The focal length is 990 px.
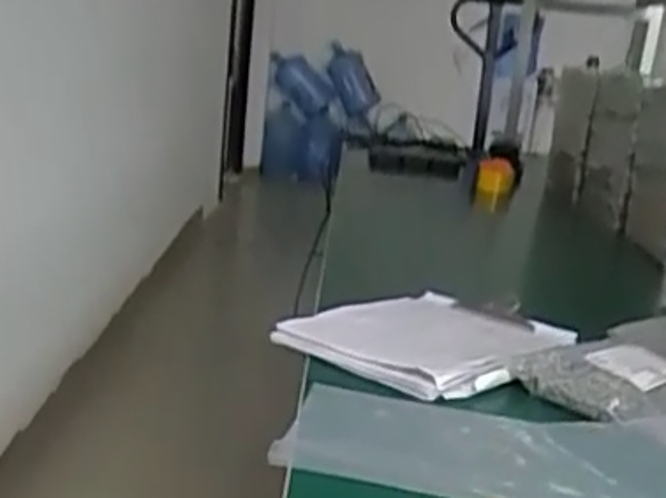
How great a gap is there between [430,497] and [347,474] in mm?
65

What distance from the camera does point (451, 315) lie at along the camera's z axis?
4.029 feet

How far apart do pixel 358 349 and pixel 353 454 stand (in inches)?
10.81

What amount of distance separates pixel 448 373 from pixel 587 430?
144mm

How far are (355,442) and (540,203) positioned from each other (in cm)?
214.9

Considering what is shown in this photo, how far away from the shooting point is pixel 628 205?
2.149m

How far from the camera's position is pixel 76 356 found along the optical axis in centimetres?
282.5

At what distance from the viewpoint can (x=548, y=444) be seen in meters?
0.875

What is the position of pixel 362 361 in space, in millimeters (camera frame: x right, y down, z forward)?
(30, 116, 1007)

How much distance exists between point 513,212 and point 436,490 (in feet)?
7.426

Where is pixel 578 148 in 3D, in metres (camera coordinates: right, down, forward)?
(0.590, -0.236, 2.444)

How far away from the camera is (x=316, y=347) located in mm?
1036

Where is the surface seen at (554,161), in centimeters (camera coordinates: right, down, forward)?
(56.7, -22.1, 260.8)

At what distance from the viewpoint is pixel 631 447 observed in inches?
34.07

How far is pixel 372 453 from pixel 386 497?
0.051m

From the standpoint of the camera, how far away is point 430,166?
279.0 cm

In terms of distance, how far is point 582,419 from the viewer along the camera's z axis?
93.1cm

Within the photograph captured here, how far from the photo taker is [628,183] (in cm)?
213.6
